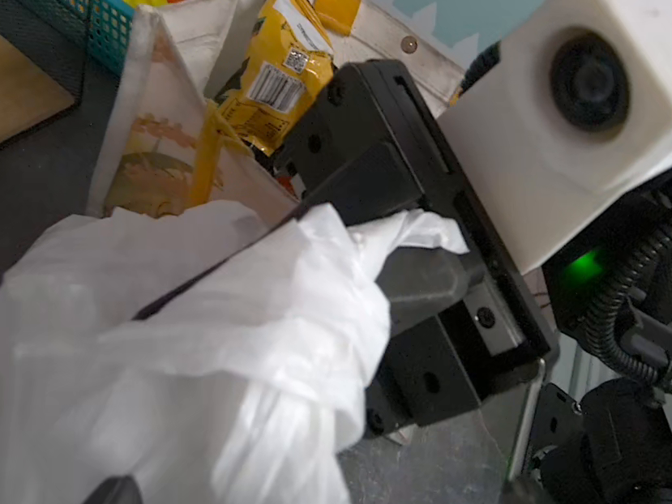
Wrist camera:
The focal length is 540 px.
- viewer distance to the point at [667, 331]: 24.5 cm
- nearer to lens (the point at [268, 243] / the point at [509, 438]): the point at [268, 243]
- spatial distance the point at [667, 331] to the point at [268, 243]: 21.2 cm
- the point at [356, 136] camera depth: 15.9 cm
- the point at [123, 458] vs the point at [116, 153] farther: the point at [116, 153]
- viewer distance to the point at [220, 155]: 28.8 cm
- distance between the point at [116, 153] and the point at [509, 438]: 40.9 cm
